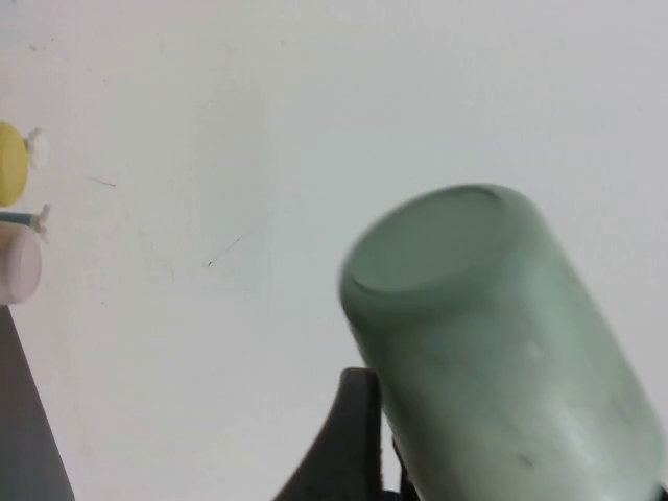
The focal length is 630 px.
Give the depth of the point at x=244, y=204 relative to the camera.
approx. 52.3 centimeters

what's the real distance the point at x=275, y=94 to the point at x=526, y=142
approx. 20.0 centimeters

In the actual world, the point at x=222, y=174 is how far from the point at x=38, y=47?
approx. 18.5 centimeters

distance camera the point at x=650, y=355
approx. 52.4 centimeters

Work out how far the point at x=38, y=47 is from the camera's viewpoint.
approx. 52.6 centimeters

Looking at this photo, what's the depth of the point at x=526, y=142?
approx. 48.9 centimeters

